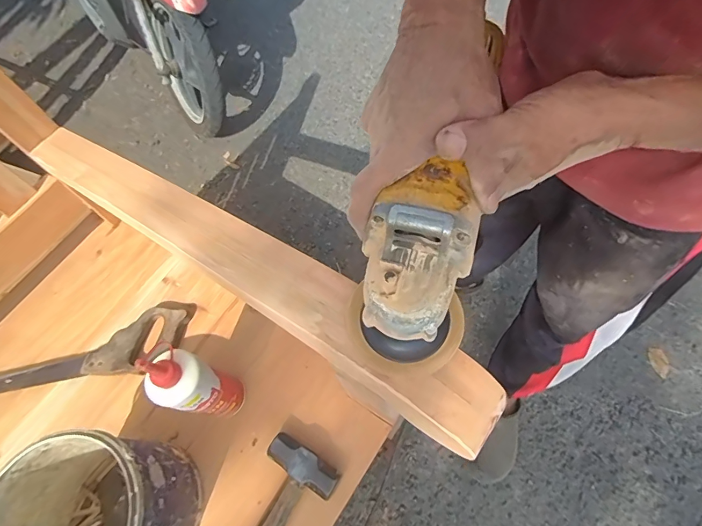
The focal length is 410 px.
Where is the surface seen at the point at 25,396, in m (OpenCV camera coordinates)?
(-0.535, 0.220, 0.668)

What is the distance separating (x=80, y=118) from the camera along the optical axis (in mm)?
1860

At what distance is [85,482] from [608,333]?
2.852 ft

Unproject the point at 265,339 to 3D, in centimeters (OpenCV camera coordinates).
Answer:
(-14.5, 12.8, 68.7)

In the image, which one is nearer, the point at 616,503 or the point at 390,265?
the point at 390,265

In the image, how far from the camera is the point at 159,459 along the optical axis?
52.7 centimetres

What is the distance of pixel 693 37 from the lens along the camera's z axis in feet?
0.718

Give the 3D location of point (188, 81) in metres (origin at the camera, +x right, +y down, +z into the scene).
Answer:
(-0.611, -0.682, 1.531)

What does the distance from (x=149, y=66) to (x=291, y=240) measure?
1.286 m

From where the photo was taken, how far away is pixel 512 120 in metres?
0.243

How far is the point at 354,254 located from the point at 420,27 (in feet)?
3.500

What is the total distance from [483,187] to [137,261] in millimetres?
702

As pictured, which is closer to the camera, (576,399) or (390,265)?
(390,265)

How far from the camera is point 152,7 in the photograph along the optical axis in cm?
143.3

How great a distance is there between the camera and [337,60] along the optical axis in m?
1.855

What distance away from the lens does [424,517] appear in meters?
0.958

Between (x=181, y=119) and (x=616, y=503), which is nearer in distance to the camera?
(x=616, y=503)

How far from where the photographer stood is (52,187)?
2.342ft

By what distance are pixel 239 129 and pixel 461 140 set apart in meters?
1.599

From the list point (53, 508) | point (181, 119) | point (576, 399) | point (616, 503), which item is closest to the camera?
point (53, 508)

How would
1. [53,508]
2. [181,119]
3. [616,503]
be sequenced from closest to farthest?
1. [53,508]
2. [616,503]
3. [181,119]

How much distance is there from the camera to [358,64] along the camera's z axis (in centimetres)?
182.5

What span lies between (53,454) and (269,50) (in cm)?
191.2
